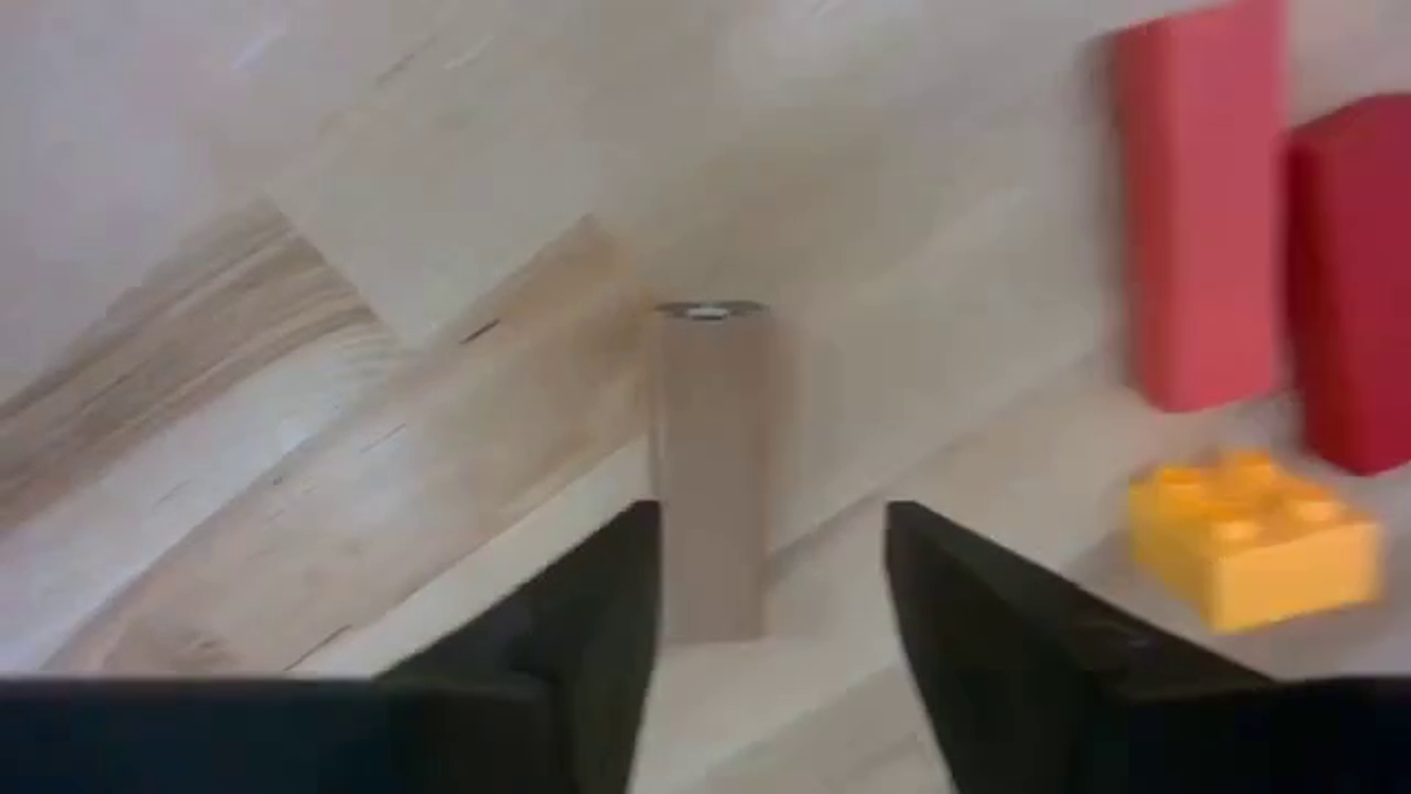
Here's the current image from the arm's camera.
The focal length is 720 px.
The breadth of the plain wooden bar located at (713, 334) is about 2.4 cm.
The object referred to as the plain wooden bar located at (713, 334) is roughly 7.6 cm long.
